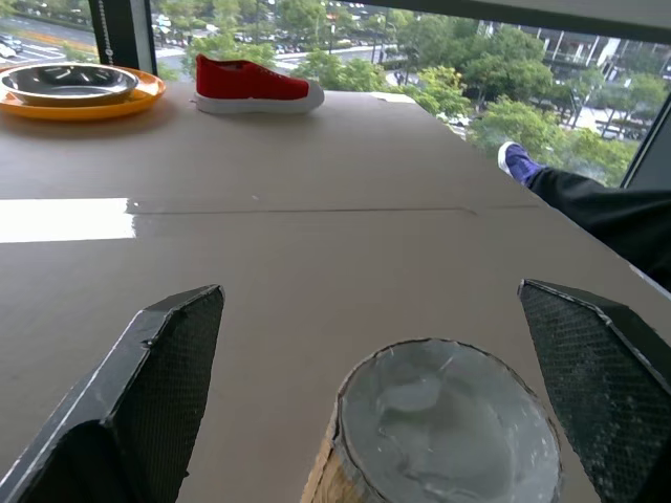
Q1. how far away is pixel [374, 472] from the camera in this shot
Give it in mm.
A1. 92

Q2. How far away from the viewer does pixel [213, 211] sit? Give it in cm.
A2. 31.1

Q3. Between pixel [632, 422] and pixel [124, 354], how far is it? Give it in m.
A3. 0.081

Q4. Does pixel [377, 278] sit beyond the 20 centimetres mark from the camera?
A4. yes

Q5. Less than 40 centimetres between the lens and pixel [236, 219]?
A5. yes

